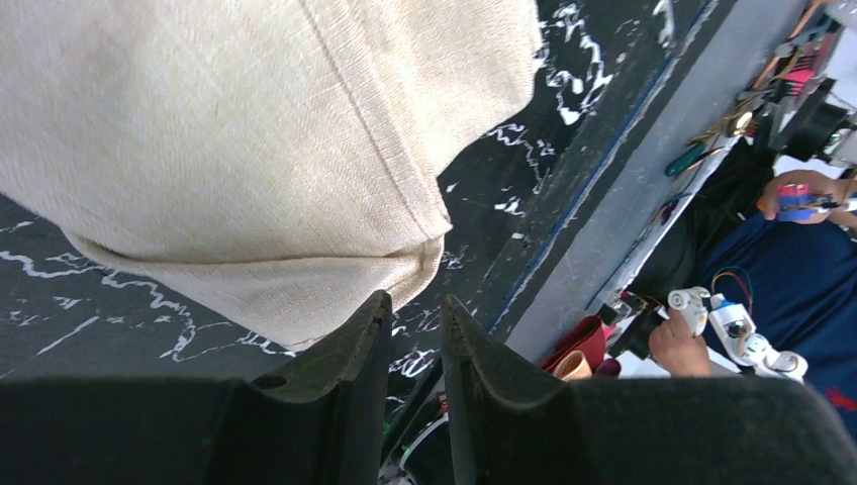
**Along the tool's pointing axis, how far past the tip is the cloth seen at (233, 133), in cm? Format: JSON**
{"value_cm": 1.7}

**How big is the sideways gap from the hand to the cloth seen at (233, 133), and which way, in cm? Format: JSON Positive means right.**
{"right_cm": -4.8}

